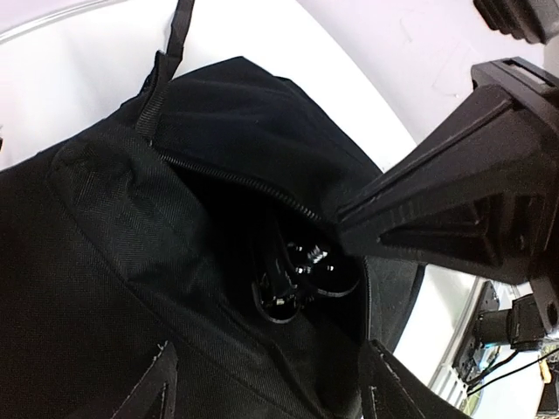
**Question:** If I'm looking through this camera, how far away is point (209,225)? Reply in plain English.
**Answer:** Depth: 6.3 inches.

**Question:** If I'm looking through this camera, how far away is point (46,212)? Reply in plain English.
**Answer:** Depth: 4.9 inches.

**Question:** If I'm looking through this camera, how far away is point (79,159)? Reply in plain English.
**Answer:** Depth: 4.9 inches.

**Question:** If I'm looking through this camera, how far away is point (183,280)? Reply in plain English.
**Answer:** Depth: 6.0 inches.

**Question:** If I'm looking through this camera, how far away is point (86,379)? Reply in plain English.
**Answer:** Depth: 4.3 inches.

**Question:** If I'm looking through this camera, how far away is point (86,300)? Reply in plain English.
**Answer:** Depth: 4.9 inches.

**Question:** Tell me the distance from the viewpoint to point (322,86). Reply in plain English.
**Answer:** It's about 16.7 inches away.

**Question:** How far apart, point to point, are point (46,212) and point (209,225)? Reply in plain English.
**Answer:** I'd say 3.5 inches.

